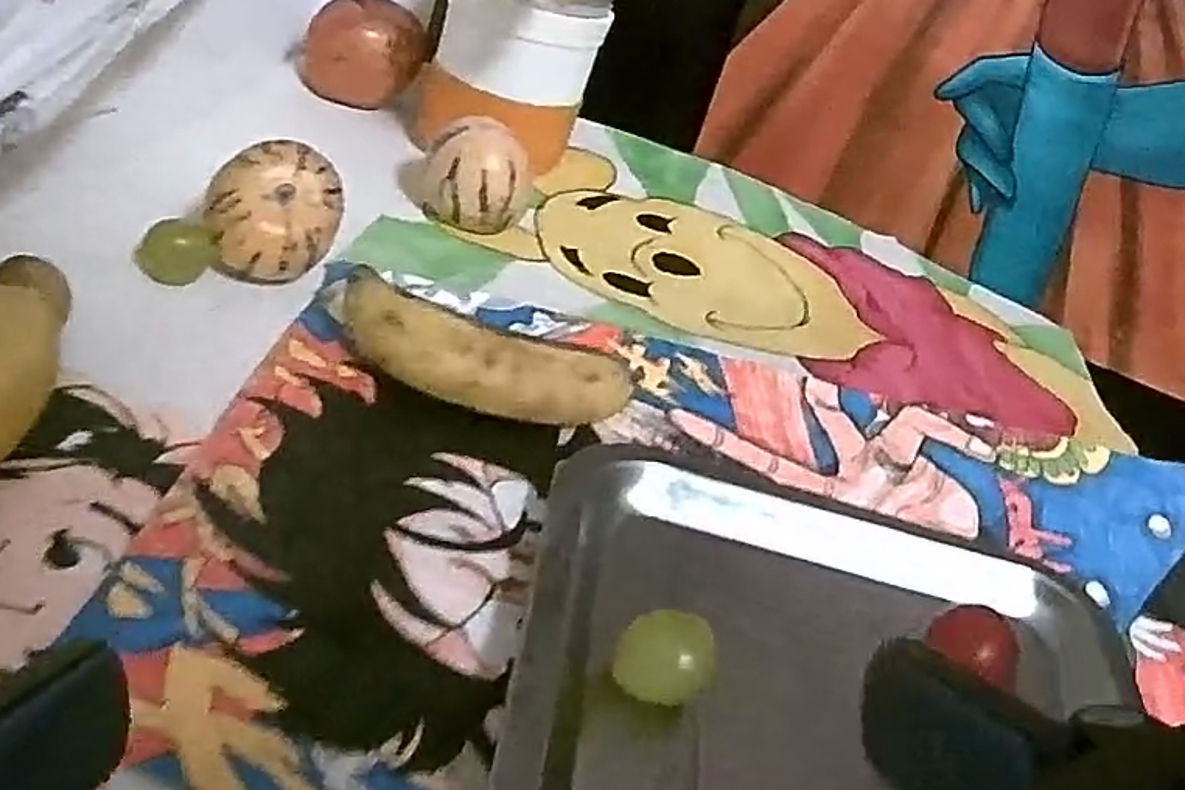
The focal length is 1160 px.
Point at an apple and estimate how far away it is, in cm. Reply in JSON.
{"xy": [361, 50], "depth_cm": 58.6}
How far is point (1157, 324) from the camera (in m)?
0.823
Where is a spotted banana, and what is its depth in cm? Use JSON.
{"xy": [485, 356], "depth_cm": 38.1}
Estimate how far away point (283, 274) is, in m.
0.417
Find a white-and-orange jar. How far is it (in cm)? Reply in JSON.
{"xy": [517, 53], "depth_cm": 53.9}
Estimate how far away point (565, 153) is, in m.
0.599
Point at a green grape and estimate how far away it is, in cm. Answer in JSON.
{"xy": [664, 657], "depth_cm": 29.1}
